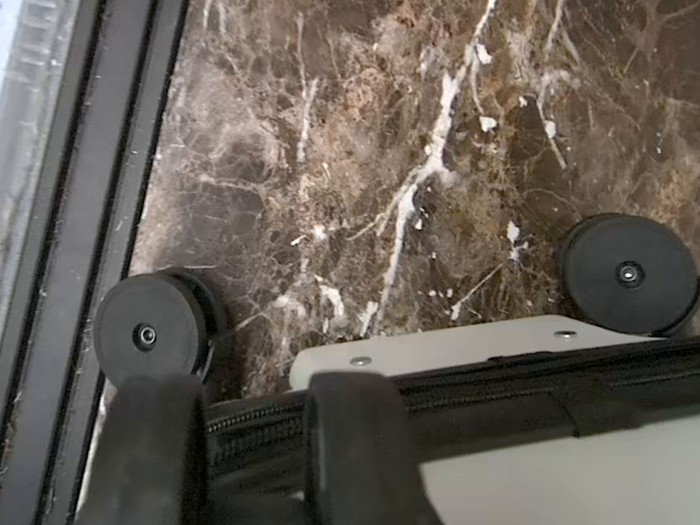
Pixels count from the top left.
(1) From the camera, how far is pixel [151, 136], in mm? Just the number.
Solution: 291
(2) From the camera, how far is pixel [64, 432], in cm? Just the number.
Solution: 29.7
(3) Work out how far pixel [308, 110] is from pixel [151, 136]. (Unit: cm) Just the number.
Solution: 9.4
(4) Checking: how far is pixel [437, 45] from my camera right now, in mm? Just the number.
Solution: 327
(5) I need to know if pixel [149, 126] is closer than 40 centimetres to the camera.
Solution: Yes.
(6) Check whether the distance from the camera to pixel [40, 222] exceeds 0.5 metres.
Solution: No.
